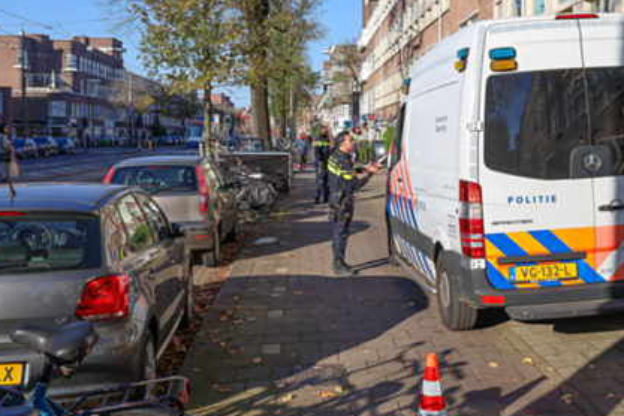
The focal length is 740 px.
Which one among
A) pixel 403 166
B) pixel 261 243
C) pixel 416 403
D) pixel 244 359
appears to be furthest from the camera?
pixel 261 243

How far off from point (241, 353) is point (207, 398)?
3.50 feet

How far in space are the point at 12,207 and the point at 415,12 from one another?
39432 mm

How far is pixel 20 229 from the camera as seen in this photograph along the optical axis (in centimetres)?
448

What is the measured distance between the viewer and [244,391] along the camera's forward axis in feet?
17.3

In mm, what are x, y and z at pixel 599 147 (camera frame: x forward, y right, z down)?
(5674, 2269, -475)

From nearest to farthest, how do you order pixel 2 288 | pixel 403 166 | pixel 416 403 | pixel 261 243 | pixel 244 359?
1. pixel 2 288
2. pixel 416 403
3. pixel 244 359
4. pixel 403 166
5. pixel 261 243

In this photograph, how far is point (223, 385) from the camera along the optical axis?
543cm

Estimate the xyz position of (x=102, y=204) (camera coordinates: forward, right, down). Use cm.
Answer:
(485, -131, -3)

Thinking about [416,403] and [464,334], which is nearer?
[416,403]

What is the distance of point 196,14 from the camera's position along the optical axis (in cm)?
1587

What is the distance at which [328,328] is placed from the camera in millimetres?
6948

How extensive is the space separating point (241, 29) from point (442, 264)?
1132cm

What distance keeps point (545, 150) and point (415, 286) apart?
3505 millimetres

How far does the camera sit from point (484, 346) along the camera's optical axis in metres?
6.18

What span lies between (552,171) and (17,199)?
3.81 m

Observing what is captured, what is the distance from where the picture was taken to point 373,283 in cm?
905

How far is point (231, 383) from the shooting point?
17.9 feet

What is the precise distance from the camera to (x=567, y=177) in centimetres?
568

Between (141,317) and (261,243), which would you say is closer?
(141,317)

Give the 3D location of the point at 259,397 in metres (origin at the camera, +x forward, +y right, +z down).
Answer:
(5.16, -0.34, 1.27)

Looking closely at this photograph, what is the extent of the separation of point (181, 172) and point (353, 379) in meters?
5.59

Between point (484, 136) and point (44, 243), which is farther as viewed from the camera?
point (484, 136)
